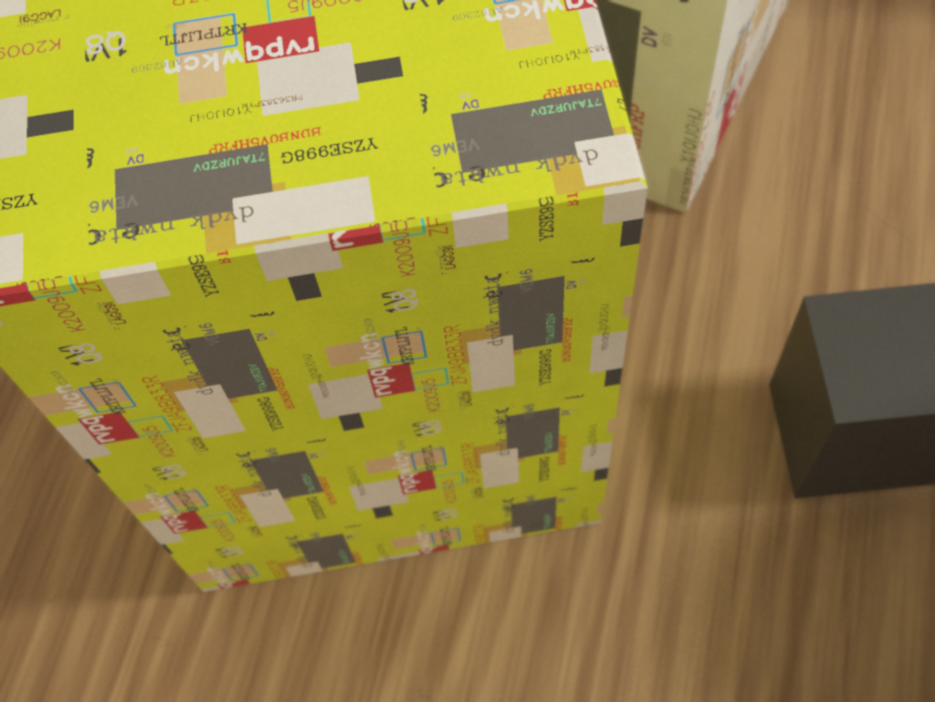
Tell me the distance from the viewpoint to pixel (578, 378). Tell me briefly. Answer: Estimated at 22.5 centimeters.
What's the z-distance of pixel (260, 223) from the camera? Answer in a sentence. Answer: I'd estimate 17.2 centimeters.
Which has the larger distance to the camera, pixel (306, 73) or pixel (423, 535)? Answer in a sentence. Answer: I think pixel (423, 535).
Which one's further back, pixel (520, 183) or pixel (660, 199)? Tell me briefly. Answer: Probably pixel (660, 199).
